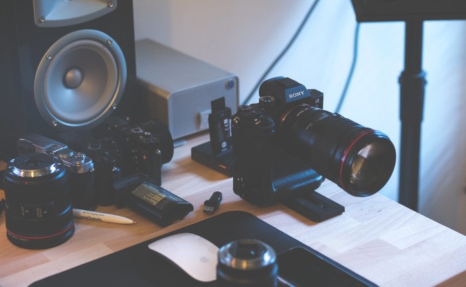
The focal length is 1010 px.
### the depth at the camera lens on desk seen at (38,202)?
A: 11.49 metres
B: 2.50 metres
C: 1.16 metres
D: 5.36 metres
C

### the depth at the camera lens seen at (340,148)?
A: 0.72 metres
B: 0.44 metres
C: 1.18 metres
C

### the depth at the sony camera seen at (303,147)?
A: 0.75 metres
B: 1.24 metres
B

### the depth at the light stand seen at (411,113)?
A: 0.32 metres
B: 3.38 metres
C: 1.55 metres
D: 0.71 metres
C

### the depth at point (116,208)?
A: 2.45 metres
B: 1.29 metres
C: 0.68 metres
B

### the depth at the speaker woofer cone?
A: 4.65 metres
B: 2.56 metres
C: 1.40 metres
C

